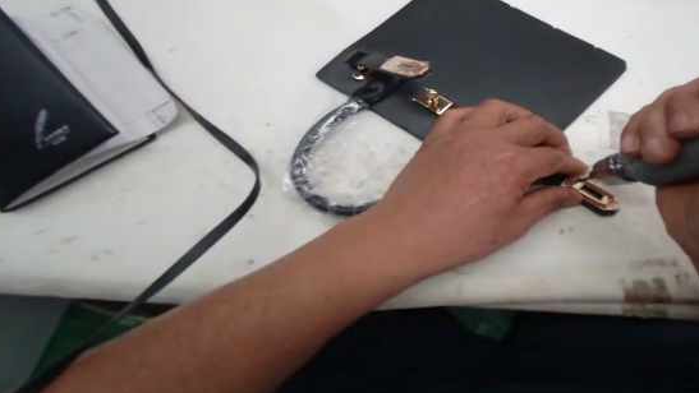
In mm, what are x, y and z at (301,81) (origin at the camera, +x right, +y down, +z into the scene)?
(-39, -118, 315)

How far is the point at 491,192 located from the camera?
0.20 m

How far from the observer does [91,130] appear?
307 millimetres

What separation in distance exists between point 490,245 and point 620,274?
0.353ft

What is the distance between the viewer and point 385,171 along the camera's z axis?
0.29 metres

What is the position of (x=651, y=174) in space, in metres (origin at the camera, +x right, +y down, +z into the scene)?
(0.146, -0.009, 0.175)

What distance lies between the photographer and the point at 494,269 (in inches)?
10.62

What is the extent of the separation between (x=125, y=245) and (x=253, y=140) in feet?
0.38

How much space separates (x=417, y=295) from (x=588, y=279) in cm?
10.7

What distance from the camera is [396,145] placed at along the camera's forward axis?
296 mm

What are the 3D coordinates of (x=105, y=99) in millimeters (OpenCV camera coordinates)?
(-176, -100, 337)

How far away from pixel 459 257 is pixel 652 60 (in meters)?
0.25

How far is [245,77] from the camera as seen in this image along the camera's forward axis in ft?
1.07

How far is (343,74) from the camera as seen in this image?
30.2 cm

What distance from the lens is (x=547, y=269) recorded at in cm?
26.2

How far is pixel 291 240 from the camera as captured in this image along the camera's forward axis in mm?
308
